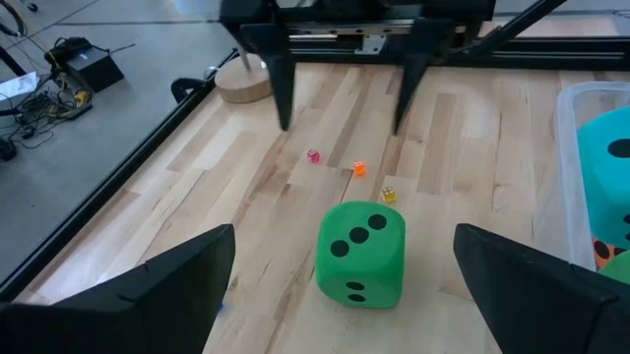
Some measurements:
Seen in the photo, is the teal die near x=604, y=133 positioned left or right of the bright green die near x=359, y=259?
Right.
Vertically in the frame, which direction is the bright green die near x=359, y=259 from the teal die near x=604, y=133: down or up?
Down.
